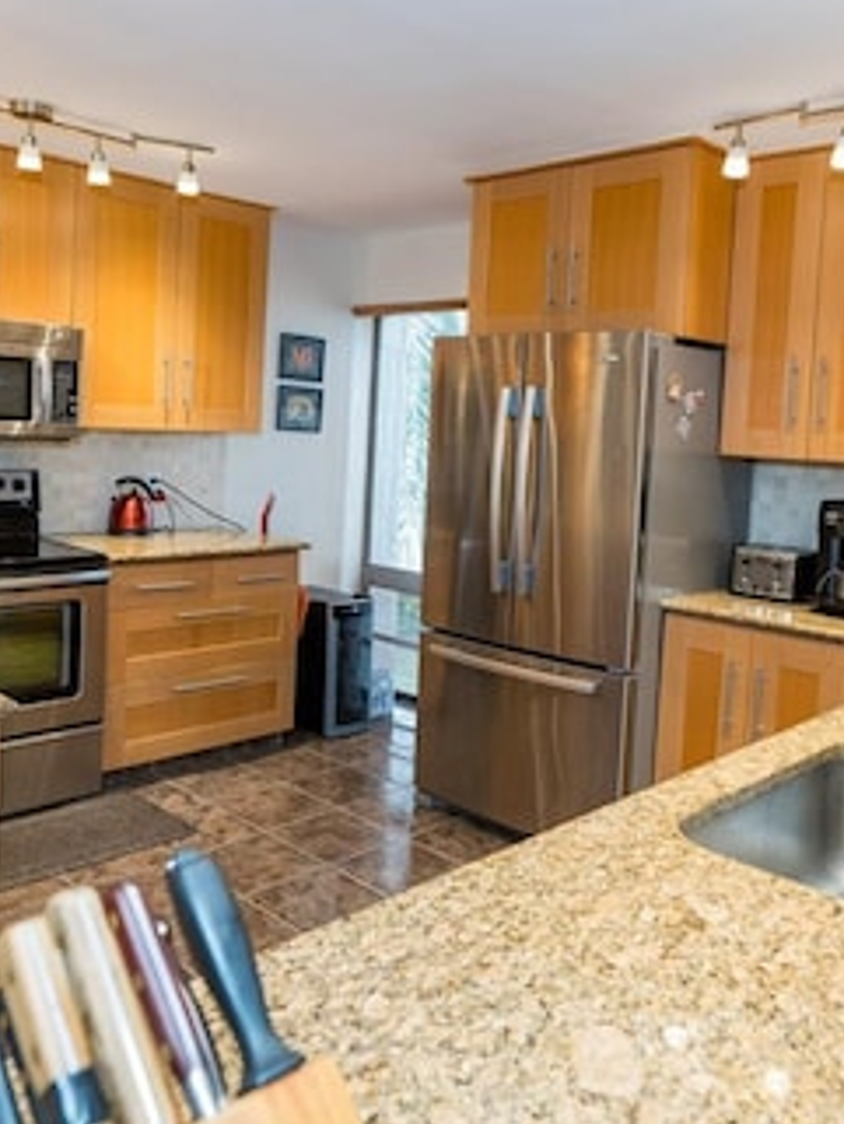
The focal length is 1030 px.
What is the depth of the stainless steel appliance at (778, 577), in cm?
328.3
